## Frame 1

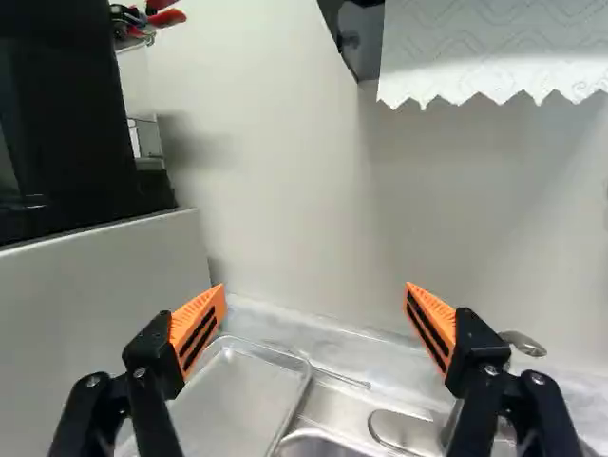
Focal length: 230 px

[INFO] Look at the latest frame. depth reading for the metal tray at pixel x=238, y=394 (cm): 42
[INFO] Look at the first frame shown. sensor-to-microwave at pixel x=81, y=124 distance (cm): 27
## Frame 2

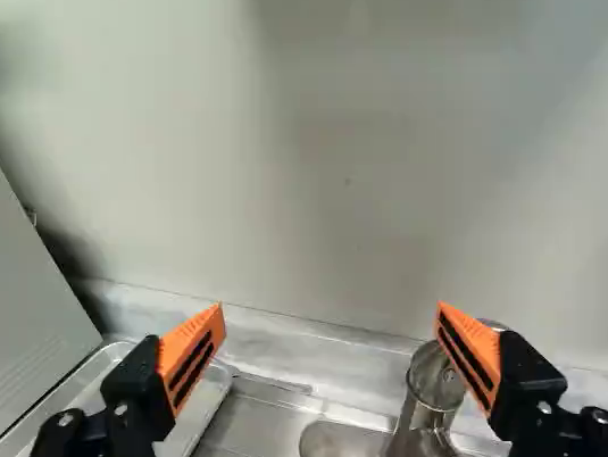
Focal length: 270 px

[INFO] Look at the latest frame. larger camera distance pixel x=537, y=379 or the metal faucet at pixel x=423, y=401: metal faucet at pixel x=423, y=401
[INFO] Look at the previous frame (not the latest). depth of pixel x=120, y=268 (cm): 32
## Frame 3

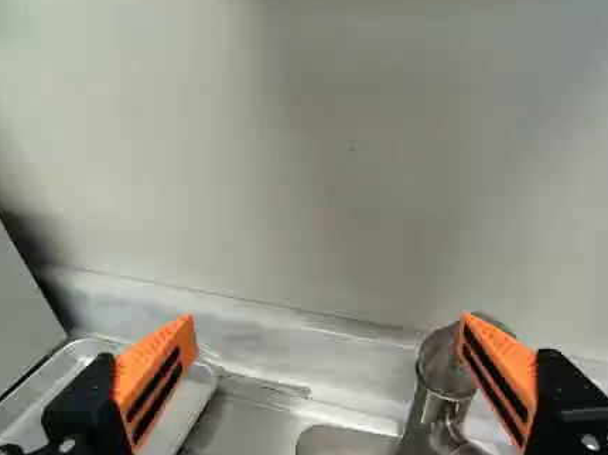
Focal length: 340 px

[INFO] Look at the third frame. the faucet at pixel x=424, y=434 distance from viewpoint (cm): 26
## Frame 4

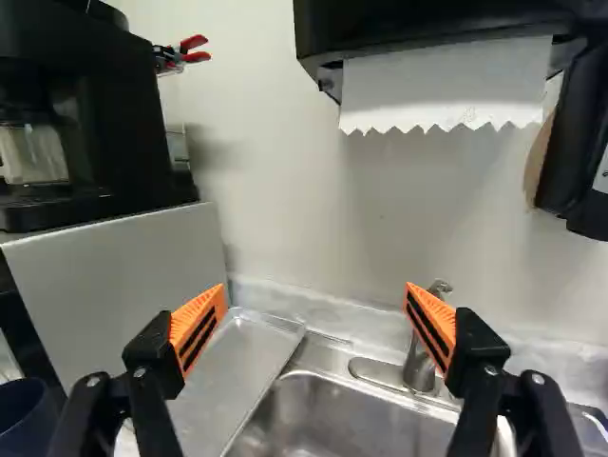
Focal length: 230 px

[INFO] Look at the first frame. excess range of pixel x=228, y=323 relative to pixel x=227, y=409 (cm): 16
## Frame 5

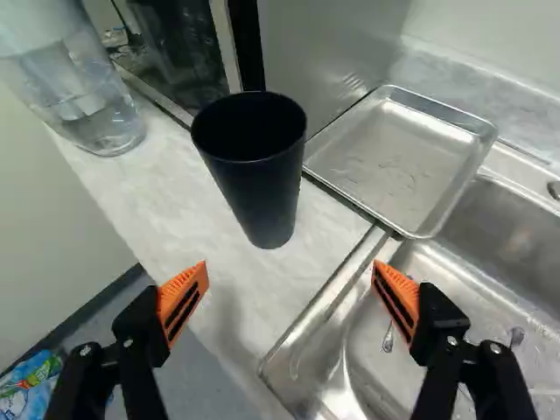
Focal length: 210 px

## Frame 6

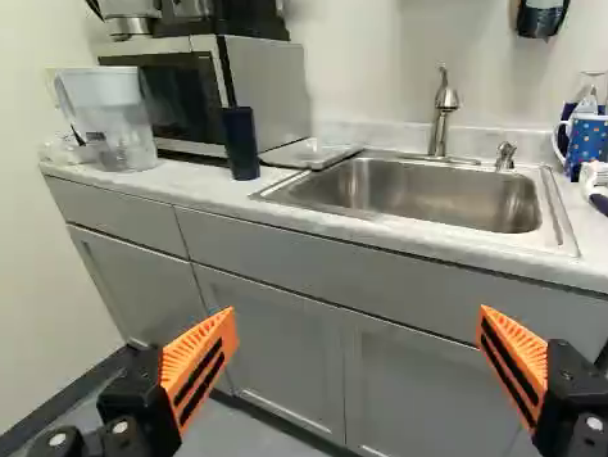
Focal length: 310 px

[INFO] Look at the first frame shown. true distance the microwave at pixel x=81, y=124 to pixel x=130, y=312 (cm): 26
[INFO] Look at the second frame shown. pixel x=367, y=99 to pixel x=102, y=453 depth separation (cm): 13
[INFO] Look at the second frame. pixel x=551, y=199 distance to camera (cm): 22
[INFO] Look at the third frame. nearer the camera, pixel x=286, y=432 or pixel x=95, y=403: pixel x=95, y=403
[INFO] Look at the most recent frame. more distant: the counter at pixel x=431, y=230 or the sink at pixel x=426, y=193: sink
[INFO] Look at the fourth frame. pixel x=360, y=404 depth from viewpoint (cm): 43
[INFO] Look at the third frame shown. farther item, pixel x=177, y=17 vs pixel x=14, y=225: pixel x=14, y=225
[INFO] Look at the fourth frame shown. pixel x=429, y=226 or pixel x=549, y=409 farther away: pixel x=429, y=226
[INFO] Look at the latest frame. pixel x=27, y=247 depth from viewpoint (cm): 113
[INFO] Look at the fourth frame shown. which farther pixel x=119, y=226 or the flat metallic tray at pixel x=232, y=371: flat metallic tray at pixel x=232, y=371
